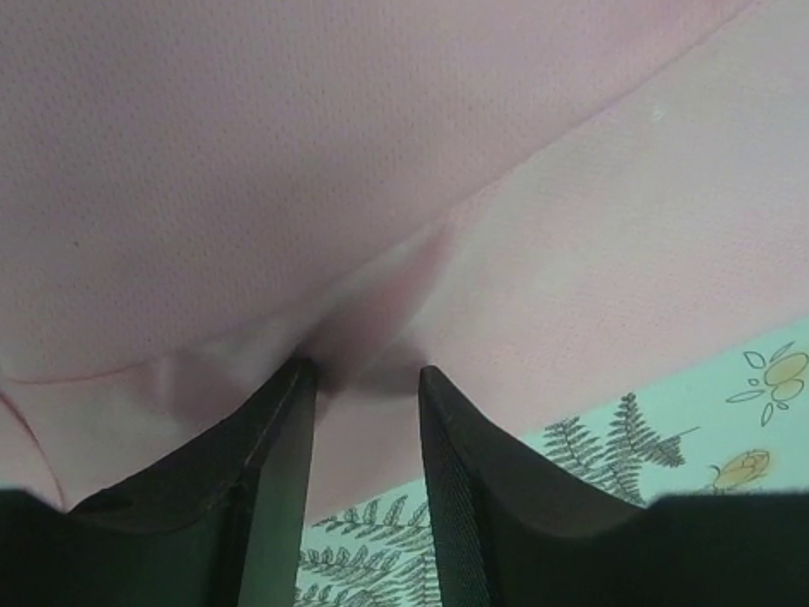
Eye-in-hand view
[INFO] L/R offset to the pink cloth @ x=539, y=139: 34 mm right
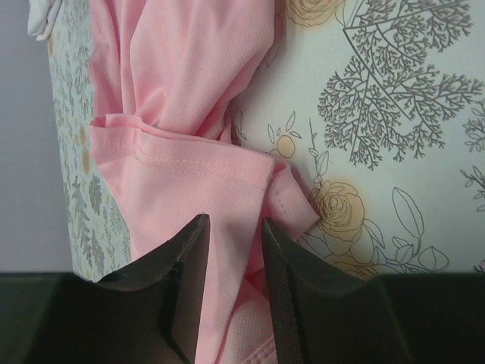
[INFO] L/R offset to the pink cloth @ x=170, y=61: 40 mm left
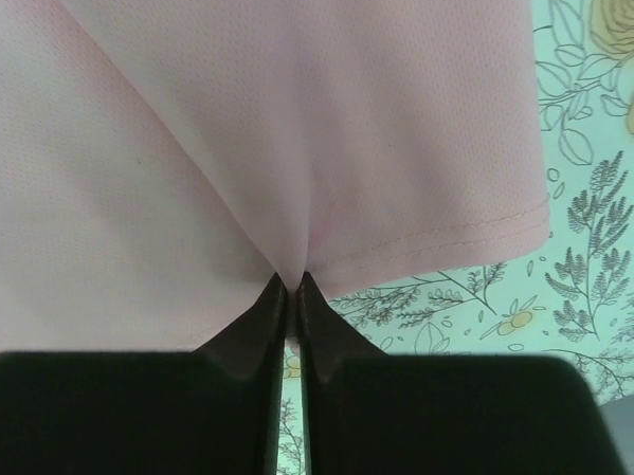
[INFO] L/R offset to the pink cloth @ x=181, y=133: 31 mm left
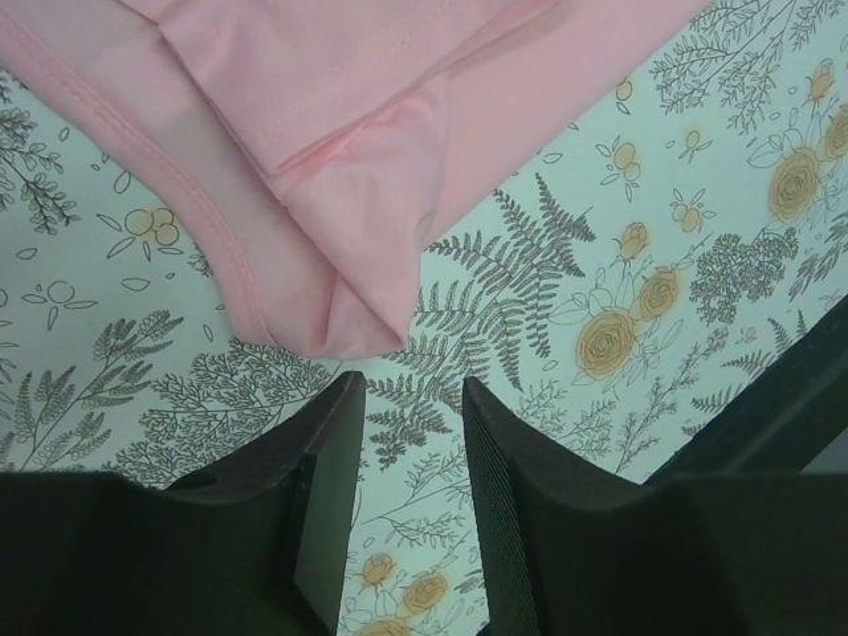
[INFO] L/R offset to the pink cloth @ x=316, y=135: 31 mm left
